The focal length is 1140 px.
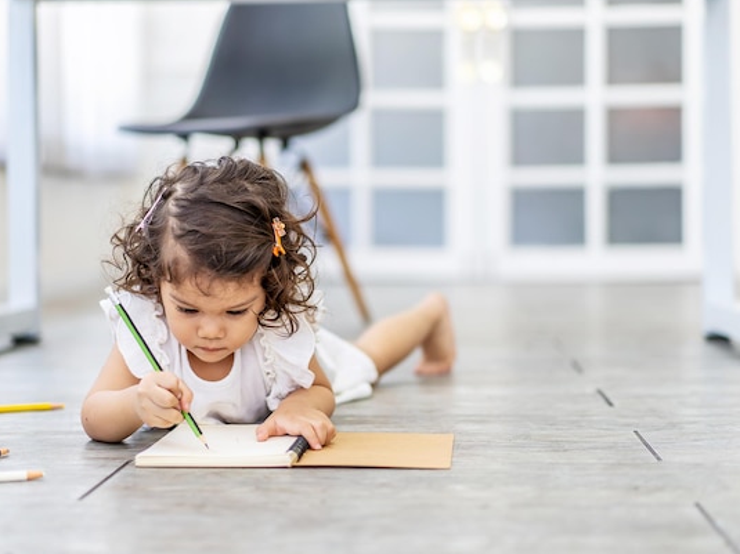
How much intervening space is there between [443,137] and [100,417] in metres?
3.50

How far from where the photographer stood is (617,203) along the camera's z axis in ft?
15.0

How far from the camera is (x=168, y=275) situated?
1.20 m

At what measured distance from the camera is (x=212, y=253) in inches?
46.3

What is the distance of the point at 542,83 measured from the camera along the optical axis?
4.55 meters

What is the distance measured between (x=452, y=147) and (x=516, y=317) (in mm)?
1742

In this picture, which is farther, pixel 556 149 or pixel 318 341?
pixel 556 149

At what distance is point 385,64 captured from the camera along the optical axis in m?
4.60

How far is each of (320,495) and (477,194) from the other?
12.0 ft

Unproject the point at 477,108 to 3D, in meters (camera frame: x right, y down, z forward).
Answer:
(0.43, -0.68, 4.56)

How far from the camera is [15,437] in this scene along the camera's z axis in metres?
1.32

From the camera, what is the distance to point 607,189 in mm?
4559

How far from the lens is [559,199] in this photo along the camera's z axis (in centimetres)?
459

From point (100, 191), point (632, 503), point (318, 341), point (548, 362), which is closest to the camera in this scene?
point (632, 503)

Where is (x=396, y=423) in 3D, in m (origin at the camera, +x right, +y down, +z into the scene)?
(0.03, 0.18, 1.41)

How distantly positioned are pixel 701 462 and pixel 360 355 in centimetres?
66

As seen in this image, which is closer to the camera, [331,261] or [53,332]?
[53,332]

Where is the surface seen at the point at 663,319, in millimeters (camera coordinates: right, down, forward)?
(725, 106, 2814)

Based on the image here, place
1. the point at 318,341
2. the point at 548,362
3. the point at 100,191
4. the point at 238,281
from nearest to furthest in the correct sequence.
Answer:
the point at 238,281
the point at 318,341
the point at 548,362
the point at 100,191

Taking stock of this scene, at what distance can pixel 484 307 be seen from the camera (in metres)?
3.27

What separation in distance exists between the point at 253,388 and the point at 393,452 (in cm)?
25

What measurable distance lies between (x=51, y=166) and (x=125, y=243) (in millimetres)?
2381

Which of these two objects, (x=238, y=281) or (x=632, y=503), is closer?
(x=632, y=503)
